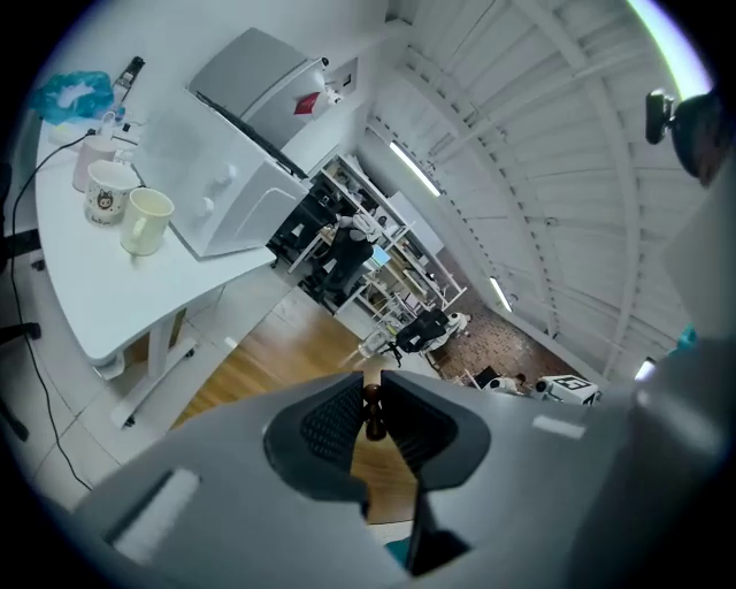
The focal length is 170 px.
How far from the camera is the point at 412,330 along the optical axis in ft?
6.972

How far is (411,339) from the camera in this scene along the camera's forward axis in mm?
2148
